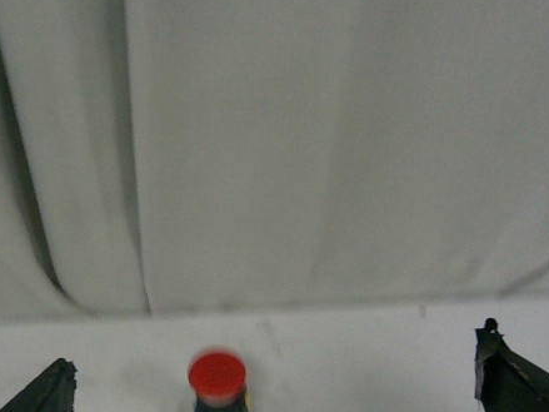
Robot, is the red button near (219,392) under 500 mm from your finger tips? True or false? True
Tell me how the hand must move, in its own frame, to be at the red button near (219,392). Left 5 mm; down 163 mm; forward 148 mm
